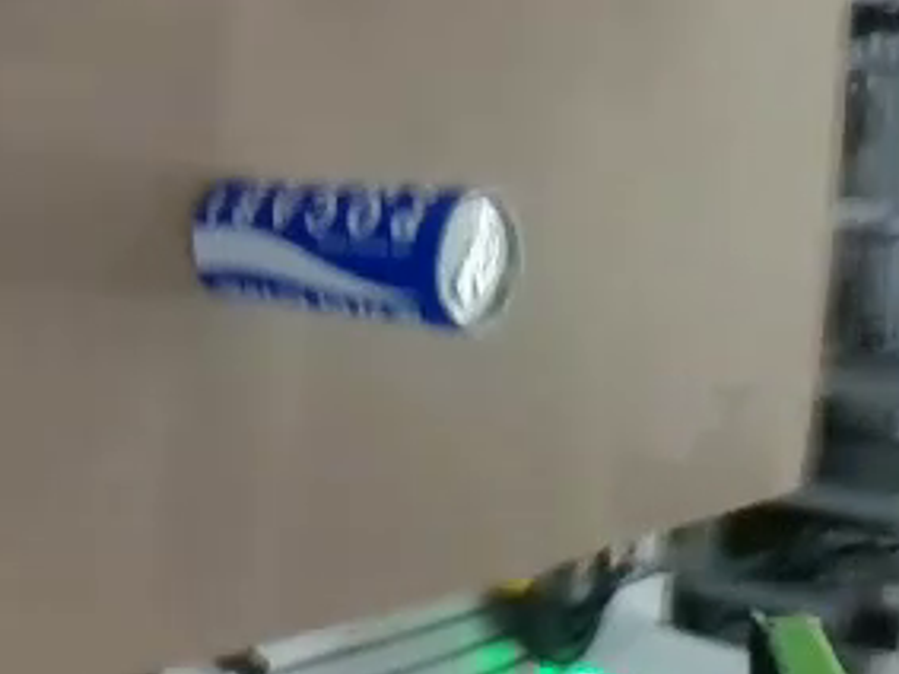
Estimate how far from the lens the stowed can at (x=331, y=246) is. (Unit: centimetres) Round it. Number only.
42
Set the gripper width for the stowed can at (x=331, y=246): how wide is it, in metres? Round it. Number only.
0.05
